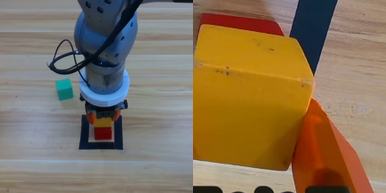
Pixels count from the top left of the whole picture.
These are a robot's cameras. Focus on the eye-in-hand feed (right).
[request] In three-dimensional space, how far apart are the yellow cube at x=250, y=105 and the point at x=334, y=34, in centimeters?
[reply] 10cm.
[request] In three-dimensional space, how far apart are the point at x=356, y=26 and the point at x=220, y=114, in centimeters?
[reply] 11cm.
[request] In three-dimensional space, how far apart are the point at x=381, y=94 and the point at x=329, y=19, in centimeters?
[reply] 6cm.
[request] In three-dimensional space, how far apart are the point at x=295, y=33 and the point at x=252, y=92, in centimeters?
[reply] 9cm.
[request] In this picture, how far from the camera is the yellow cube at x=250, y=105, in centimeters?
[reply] 12cm.
